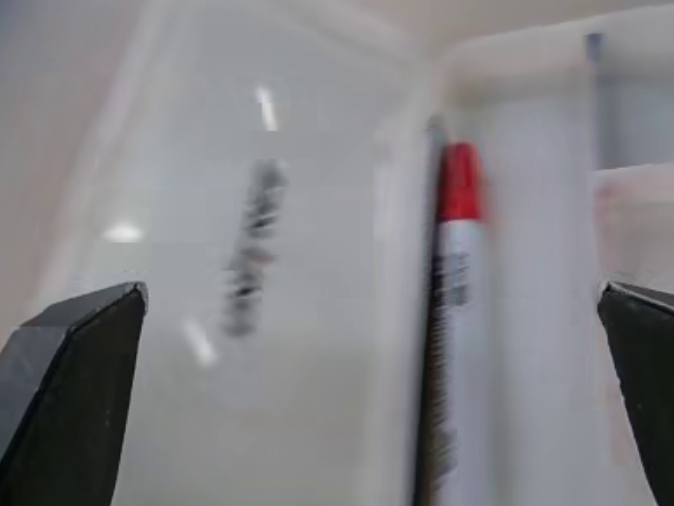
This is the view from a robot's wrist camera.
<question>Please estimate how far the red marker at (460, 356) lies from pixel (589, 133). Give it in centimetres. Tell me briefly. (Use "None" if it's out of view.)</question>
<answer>The direct distance between the red marker at (460, 356) and pixel (589, 133) works out to 8.4 cm.</answer>
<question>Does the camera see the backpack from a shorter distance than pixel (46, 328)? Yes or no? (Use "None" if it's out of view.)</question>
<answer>None</answer>
